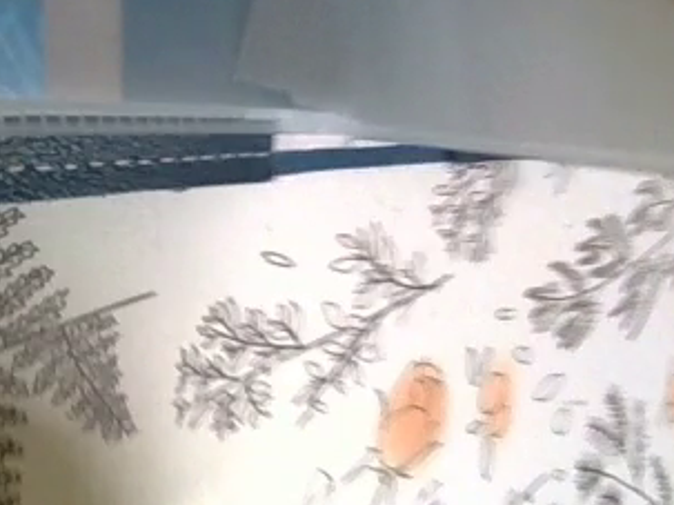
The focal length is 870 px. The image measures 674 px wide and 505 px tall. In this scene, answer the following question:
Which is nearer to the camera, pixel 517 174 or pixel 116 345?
pixel 116 345

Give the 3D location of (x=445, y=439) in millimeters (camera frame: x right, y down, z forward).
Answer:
(19, 33, 153)

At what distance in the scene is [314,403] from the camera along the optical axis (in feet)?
0.408

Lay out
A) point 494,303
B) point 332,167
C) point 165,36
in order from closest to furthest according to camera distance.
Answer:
point 165,36 → point 332,167 → point 494,303

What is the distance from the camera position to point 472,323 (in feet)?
0.512

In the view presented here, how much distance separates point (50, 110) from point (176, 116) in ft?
0.052

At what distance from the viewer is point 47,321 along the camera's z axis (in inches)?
3.49

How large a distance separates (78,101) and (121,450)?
0.042 metres

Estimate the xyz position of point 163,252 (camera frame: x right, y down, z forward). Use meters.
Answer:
(-0.020, 0.000, 0.100)

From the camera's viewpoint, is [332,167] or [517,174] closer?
[332,167]

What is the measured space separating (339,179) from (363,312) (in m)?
0.021

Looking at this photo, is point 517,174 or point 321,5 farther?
point 517,174

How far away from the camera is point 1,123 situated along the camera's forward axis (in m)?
0.070

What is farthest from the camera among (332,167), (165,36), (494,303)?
(494,303)

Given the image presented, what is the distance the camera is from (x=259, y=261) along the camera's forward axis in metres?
0.113

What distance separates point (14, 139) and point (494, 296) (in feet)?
0.352

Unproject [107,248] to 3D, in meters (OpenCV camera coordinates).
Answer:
(-0.025, 0.000, 0.094)

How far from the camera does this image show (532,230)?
170 millimetres

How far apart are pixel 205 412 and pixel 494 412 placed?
0.245 feet

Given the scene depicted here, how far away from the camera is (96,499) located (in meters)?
0.096

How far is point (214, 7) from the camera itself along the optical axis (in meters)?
0.089

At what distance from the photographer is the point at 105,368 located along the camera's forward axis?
0.095 meters

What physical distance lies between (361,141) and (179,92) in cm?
4.3
